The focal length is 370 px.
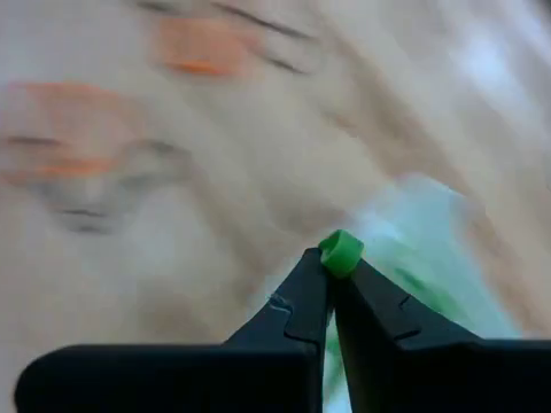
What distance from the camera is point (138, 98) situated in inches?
10.78

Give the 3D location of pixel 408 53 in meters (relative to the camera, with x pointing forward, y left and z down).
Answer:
(0.320, -0.117, -0.135)

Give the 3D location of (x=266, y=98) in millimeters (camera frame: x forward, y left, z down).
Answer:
(291, 6, -84)

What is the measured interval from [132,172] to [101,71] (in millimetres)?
77

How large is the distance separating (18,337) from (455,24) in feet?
1.38

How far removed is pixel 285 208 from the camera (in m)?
0.28

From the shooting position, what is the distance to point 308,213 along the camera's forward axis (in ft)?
0.93

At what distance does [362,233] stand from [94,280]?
0.19 m

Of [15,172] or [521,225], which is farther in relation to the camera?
[521,225]

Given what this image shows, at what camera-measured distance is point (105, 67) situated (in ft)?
0.90

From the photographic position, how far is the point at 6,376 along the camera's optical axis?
0.769 ft

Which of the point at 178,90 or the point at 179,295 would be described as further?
the point at 178,90

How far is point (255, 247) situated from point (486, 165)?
0.21 metres

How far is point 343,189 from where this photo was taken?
290 mm

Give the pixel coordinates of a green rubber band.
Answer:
[339,252]

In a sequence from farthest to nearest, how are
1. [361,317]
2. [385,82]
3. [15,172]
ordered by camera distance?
[385,82] > [15,172] > [361,317]

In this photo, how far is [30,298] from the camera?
0.24 m

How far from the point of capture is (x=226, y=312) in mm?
261
